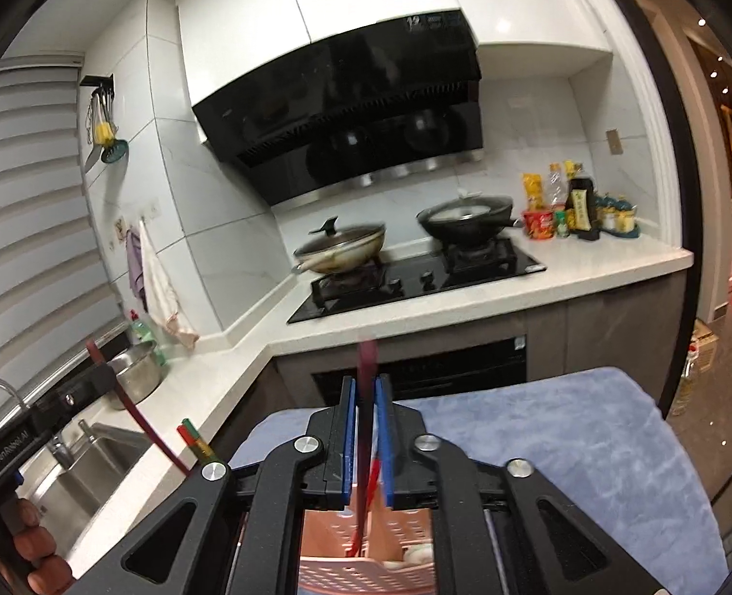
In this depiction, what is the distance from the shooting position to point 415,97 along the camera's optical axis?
2.567ft

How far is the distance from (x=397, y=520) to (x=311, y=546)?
0.082 metres

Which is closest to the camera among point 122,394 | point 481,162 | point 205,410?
point 122,394

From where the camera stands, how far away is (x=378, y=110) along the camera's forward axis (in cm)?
83.5

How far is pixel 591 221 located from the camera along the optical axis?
77.6 cm

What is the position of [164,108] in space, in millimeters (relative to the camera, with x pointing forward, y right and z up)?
(631, -622, 599)

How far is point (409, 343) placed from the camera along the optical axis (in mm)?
723

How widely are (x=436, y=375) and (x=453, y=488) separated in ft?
2.417

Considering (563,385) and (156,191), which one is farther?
(156,191)

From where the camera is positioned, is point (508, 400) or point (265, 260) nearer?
point (508, 400)

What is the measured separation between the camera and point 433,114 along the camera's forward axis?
872 mm

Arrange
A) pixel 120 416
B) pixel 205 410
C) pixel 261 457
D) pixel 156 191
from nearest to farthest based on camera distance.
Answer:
pixel 261 457 → pixel 205 410 → pixel 120 416 → pixel 156 191

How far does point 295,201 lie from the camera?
1.175 m

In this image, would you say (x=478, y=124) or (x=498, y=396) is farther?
(x=478, y=124)

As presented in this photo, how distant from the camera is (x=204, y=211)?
0.811 meters

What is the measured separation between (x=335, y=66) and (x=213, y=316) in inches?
32.02

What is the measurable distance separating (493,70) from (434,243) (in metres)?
0.817

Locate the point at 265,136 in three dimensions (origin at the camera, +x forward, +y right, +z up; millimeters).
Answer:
(834, -323, 526)

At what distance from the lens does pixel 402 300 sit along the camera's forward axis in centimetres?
79.2

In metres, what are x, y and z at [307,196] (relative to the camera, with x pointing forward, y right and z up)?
(1.152, -0.236, 0.409)

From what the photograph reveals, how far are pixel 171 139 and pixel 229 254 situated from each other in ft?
1.439

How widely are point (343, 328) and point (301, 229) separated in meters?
0.685

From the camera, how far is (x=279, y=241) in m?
1.270
